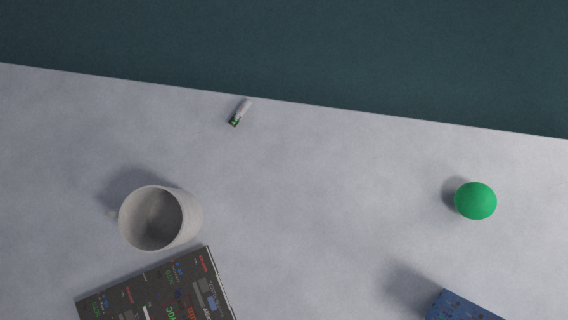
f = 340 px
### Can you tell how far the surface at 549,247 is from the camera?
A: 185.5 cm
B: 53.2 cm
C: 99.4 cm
B

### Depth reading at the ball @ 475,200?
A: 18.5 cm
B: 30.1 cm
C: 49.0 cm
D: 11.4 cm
C

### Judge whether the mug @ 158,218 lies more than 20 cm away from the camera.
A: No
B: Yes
B

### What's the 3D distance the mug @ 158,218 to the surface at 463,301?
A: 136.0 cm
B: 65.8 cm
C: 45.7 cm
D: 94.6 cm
C

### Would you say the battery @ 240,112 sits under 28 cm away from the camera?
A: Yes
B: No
B

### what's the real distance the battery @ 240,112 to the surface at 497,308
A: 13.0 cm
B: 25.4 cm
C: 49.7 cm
C

